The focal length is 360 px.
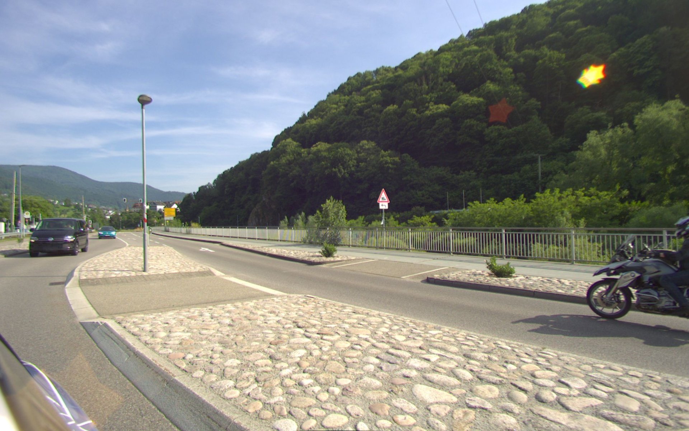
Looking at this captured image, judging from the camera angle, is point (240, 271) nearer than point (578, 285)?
No

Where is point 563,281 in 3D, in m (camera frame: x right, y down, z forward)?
(6.04, 1.75, 9.65)

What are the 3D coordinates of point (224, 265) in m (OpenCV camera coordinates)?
(-4.66, 2.04, 14.57)

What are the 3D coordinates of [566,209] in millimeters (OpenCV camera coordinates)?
(25601, -474, 40316)

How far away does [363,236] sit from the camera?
20.7m

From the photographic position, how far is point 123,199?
75.8 metres

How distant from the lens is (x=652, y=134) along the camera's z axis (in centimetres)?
5670

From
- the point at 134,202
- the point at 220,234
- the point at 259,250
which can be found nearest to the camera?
the point at 259,250

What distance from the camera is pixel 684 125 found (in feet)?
183

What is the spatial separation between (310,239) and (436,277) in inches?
598

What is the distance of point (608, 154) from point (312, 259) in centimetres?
6744

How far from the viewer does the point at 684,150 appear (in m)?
53.7

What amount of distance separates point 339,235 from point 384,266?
10623 millimetres

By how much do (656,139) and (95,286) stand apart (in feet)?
238

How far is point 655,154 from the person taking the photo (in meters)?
55.8

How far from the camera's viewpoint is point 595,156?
210 feet

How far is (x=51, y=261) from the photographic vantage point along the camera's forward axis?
621 inches

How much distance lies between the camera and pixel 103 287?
871 cm

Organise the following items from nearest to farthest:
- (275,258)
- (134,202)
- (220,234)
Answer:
(275,258), (220,234), (134,202)

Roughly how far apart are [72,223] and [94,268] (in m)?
11.5

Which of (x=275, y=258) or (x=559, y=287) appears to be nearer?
(x=559, y=287)

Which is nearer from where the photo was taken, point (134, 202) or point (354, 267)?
point (354, 267)

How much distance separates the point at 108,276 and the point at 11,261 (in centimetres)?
981
